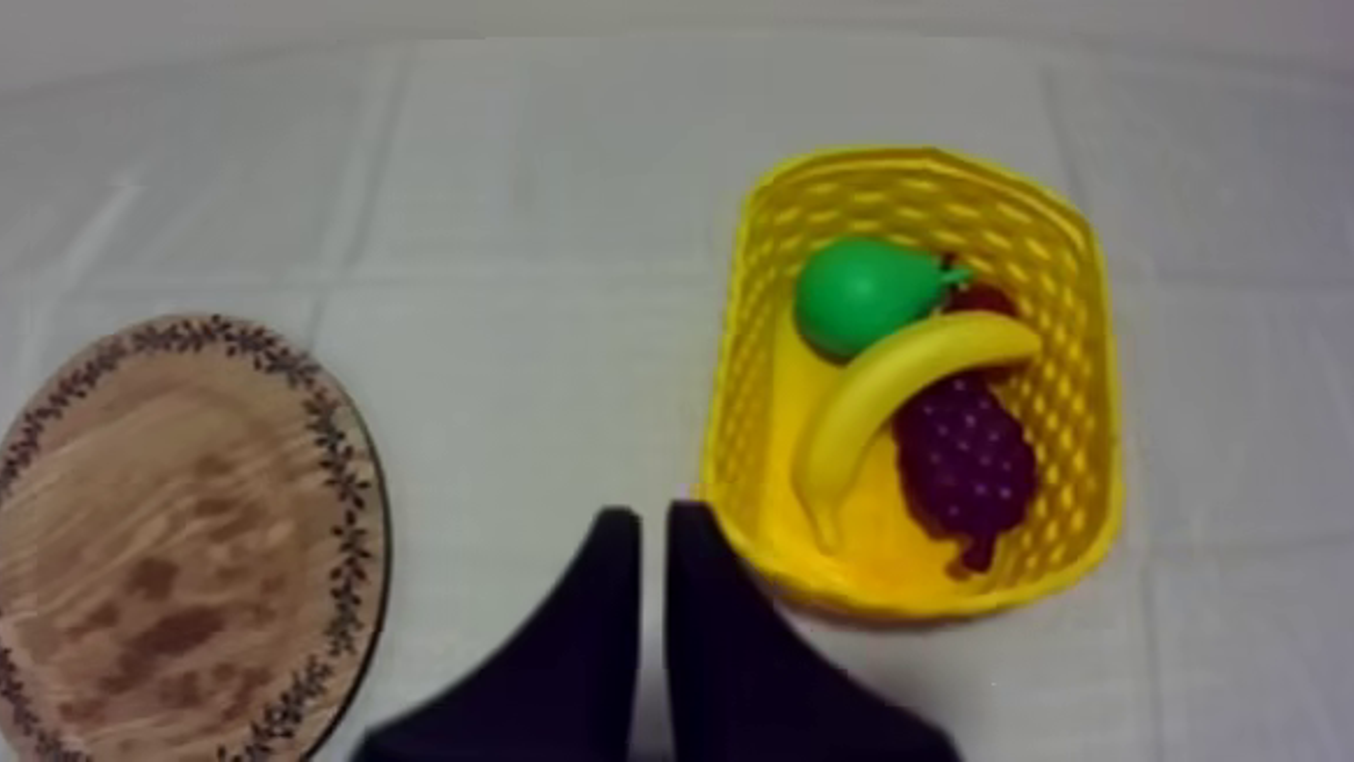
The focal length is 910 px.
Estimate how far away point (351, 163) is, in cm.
56.6
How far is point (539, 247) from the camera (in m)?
0.531
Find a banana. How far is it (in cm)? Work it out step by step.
Location: (890, 405)
Opposite edges: (796, 489), (992, 314)
Size in pixels = sqrt((992 - 796)**2 + (489 - 314)**2) = 263 px
Real size ~ 12.8 cm
Depth = focal length * real size / size in pixels = 910 * 12.8 / 263 = 44.3 cm
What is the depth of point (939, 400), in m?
0.426
